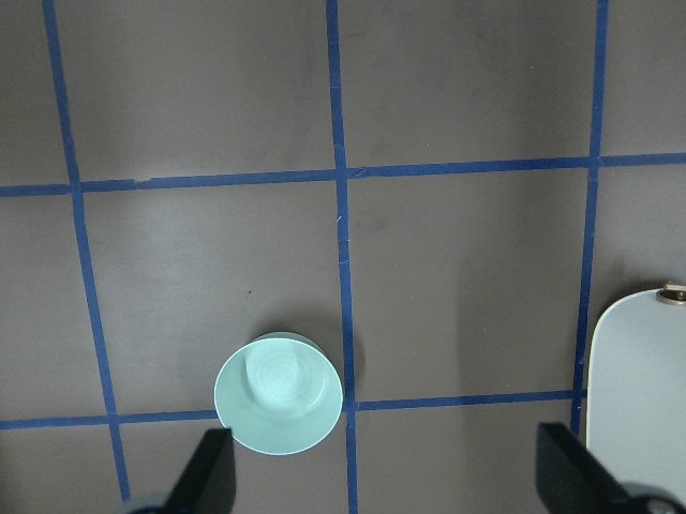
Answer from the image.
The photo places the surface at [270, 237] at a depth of 47.1 cm.
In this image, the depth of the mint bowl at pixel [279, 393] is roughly 50.7 cm.
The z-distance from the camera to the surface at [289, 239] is 47.2 cm.
